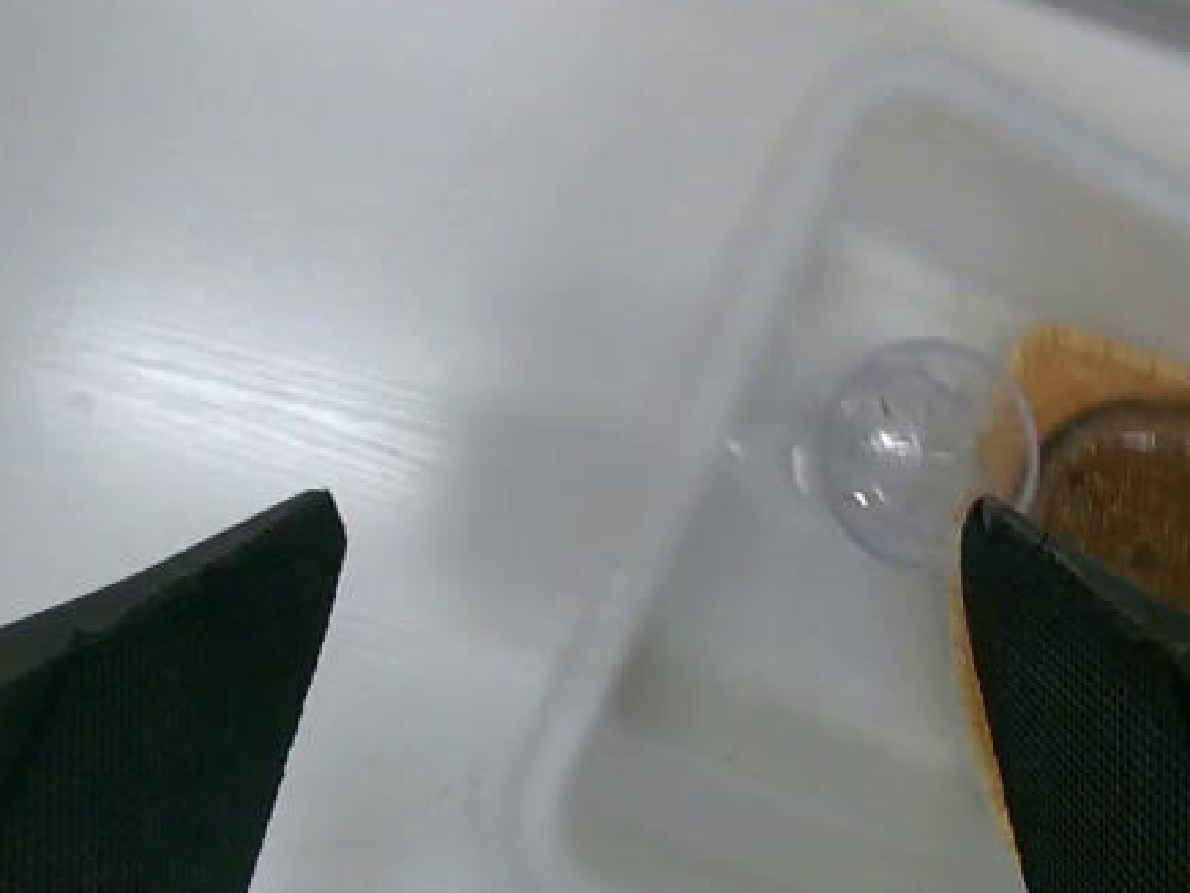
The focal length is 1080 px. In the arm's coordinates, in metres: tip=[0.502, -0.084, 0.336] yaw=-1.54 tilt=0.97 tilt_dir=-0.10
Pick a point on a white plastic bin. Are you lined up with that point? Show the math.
White plastic bin: pixel (751, 801)
Spot straight below the gripper: (541, 481)
Error right in the picture ≈ 0.093 m
Error up in the picture ≈ -0.140 m
Picture right, in the arm's axes = (cos(yaw), sin(yaw)) = (cos(-1.54), sin(-1.54)) = (0.031, -1.000)
Picture up, in the arm's axes = (-sin(yaw), cos(yaw)) = (1.000, 0.031)
Move = error right · picture right + error up · picture up = 0.093 · (0.031, -1.000) + (-0.140) · (1.000, 0.031) = (-0.137, -0.097) m
New position = tip + move = (0.502, -0.084) + (-0.137, -0.097) = (0.365, -0.181) m
Length of the move = √((-0.137)² + (-0.097)²) = 0.168 m
Lined up (within 0.02 m)? 0.168 ≥ 0.02, so no
